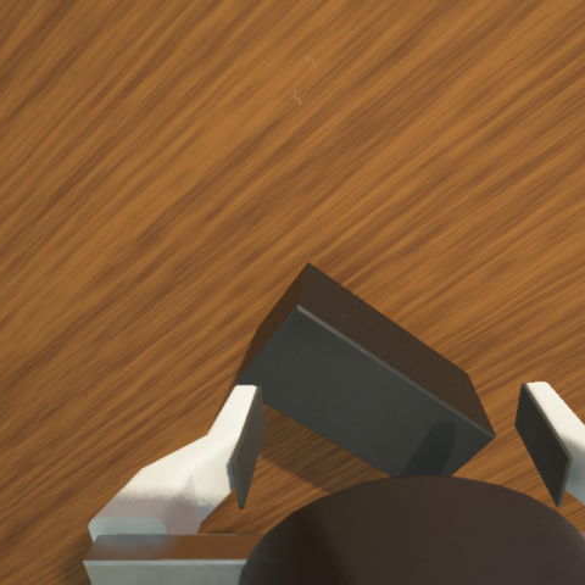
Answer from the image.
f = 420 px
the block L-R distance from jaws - left: 0.007 m
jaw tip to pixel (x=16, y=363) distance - 0.192 m
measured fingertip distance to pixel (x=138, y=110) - 0.143 m
